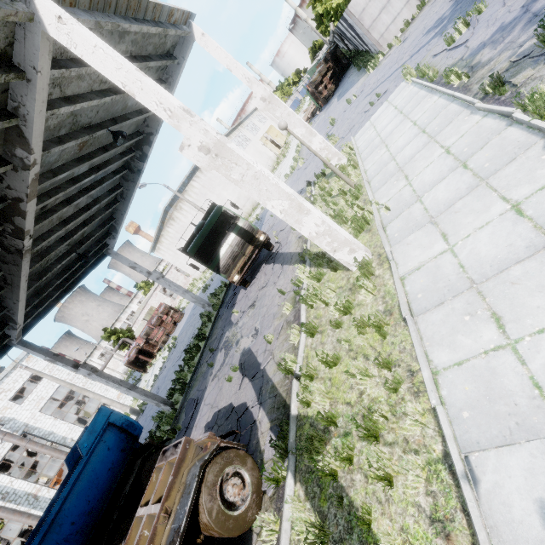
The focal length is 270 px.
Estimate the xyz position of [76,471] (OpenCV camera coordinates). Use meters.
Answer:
(-5.31, 5.38, 7.37)

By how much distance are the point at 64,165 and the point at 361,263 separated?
9651 mm

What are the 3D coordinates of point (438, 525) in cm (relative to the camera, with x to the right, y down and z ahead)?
(173, 265, 285)

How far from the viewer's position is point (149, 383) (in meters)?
26.1

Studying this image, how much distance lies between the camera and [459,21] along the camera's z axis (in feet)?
30.9

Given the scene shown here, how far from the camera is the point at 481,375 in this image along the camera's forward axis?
327 cm

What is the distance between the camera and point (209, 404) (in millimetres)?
10234

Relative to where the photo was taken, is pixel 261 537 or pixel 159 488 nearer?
pixel 261 537

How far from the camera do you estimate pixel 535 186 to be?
403 cm

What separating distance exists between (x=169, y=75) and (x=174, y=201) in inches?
935

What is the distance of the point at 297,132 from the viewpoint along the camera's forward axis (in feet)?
37.5

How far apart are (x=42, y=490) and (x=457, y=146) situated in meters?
34.4

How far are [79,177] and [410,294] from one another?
11617 millimetres

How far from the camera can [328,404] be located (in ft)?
16.7

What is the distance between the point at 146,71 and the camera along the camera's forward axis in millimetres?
9555

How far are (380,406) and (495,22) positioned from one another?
1106cm

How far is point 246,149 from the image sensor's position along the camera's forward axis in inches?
1512

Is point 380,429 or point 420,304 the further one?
point 420,304

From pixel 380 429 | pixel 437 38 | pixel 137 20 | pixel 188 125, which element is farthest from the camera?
pixel 437 38

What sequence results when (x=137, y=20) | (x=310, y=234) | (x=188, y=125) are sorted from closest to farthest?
(x=188, y=125), (x=310, y=234), (x=137, y=20)

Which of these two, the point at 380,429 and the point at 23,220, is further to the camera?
the point at 23,220

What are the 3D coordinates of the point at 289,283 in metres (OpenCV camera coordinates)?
(0.64, 0.42, 10.05)

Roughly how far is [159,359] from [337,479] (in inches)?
1153
